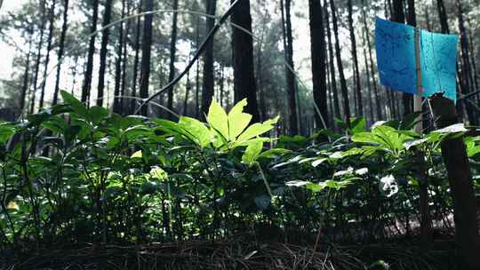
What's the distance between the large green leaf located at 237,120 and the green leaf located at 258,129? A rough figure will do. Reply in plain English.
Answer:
As the crow flies, the large green leaf located at 237,120 to the green leaf located at 258,129 is 3 inches.
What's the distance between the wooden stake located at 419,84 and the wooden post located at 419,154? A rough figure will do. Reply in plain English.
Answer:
As the crow flies, the wooden stake located at 419,84 to the wooden post located at 419,154 is 13 inches.
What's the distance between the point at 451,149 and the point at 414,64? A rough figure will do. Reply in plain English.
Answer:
As the crow flies, the point at 451,149 to the point at 414,64 is 15 inches.
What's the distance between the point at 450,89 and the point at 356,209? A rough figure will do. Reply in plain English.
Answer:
As the crow flies, the point at 450,89 to the point at 356,209 is 23 inches.
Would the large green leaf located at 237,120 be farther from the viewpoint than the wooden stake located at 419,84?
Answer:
no
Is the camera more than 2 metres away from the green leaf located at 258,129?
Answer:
no
